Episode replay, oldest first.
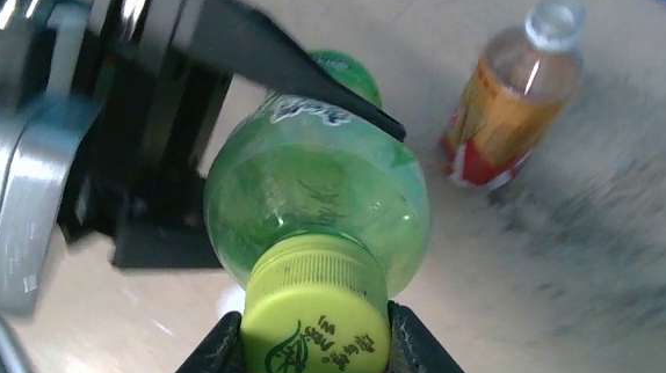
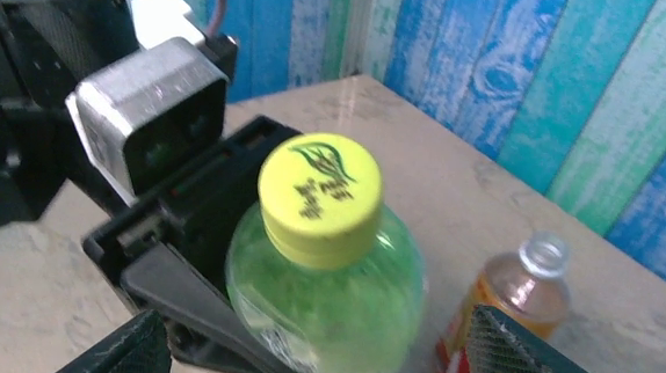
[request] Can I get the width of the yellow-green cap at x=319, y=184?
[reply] 28 millimeters
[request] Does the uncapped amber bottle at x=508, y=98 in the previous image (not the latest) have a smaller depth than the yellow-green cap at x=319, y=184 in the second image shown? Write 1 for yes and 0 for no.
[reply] 0
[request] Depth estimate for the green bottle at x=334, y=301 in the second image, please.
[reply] 126 millimeters
